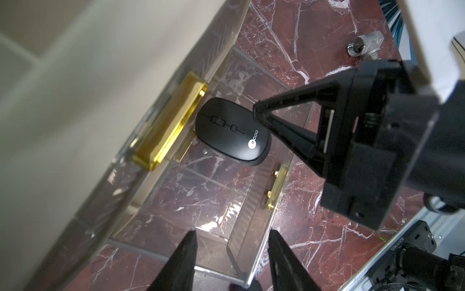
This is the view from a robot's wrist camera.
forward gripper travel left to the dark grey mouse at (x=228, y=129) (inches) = 4.2
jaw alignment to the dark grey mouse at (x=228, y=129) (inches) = 0.1 left, 0.8 up
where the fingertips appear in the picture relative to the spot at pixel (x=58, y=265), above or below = above
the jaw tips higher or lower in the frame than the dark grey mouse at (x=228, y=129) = lower
